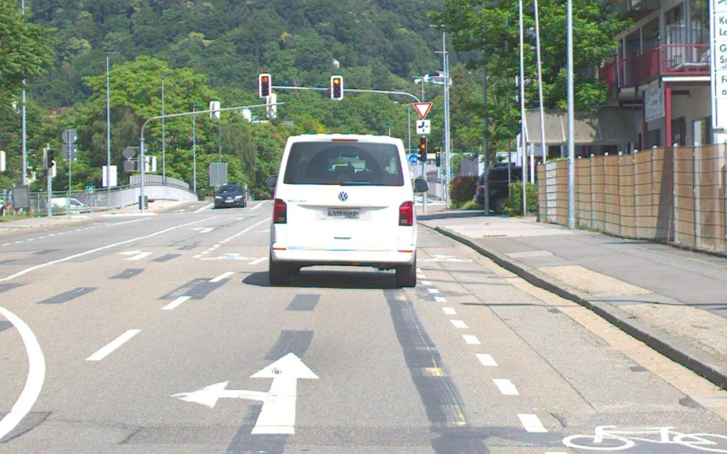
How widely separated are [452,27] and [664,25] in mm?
9040

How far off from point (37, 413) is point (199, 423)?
1.15 meters

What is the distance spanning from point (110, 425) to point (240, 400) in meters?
1.53

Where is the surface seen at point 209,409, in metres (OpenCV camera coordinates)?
(-1.04, 1.22, 14.31)

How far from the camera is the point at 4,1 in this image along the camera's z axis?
72228 mm

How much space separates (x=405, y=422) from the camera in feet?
44.7

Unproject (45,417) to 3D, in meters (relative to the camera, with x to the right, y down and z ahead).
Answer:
(-2.04, 1.22, 13.67)

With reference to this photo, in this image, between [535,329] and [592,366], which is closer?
[592,366]

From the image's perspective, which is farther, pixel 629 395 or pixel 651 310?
pixel 651 310

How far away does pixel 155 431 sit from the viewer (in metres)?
13.0

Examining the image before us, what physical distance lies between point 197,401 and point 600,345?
618 centimetres

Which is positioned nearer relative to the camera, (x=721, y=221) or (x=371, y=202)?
(x=371, y=202)

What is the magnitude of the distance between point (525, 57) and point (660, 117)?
24.3 feet

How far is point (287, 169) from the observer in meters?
26.4

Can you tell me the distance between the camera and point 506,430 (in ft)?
43.9

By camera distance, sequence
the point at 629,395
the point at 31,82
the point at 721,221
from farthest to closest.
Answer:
the point at 31,82 → the point at 721,221 → the point at 629,395

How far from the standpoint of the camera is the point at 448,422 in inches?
539

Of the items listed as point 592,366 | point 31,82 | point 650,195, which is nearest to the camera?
point 592,366

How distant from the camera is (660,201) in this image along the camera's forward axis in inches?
1549

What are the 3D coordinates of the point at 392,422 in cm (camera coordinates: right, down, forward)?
(19, 126, 1377)

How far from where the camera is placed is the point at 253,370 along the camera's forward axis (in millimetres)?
16816

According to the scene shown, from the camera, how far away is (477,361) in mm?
18024

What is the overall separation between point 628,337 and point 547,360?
7.74 ft
